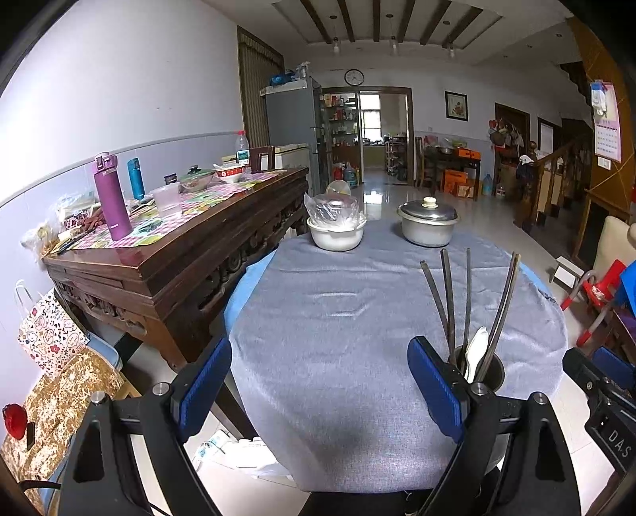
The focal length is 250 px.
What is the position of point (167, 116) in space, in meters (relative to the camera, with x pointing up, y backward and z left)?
(1.096, -1.210, 1.056)

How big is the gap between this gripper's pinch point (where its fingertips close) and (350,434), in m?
0.23

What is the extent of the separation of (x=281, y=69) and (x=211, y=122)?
237.2cm

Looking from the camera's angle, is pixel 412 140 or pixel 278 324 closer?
pixel 278 324

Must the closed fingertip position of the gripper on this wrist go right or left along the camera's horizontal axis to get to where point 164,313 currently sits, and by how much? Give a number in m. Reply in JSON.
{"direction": "left", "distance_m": 0.266}

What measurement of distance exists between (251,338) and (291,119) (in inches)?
118.64

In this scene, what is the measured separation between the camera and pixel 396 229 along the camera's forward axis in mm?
855

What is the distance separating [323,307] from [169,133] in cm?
168.1

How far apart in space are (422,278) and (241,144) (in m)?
0.98

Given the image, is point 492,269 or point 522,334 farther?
point 492,269

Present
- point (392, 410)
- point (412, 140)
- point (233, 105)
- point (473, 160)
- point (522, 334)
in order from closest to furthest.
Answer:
point (392, 410) → point (522, 334) → point (233, 105) → point (473, 160) → point (412, 140)

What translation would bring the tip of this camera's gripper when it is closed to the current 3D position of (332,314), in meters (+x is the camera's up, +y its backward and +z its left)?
(-0.050, -0.356, -0.031)

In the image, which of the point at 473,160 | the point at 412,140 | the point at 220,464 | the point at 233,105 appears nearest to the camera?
the point at 220,464

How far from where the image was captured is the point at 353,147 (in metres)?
4.25

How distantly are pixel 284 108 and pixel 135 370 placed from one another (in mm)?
3118

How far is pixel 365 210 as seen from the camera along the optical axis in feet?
10.04

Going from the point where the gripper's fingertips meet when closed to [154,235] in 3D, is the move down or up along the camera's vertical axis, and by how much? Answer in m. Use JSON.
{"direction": "up", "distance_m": 0.109}

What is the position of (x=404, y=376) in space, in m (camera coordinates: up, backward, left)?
(-0.163, -0.342, -0.138)

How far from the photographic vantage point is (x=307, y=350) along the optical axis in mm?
409

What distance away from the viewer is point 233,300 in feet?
1.77

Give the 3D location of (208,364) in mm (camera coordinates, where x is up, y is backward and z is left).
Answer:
(-38, -90, 45)

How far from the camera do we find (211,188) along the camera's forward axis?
820 mm

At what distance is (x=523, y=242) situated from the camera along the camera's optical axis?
2045mm

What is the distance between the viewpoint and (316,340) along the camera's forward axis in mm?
429

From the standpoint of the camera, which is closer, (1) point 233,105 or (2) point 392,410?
(2) point 392,410

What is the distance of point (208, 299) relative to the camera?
514 mm

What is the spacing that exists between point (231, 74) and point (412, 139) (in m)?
3.49
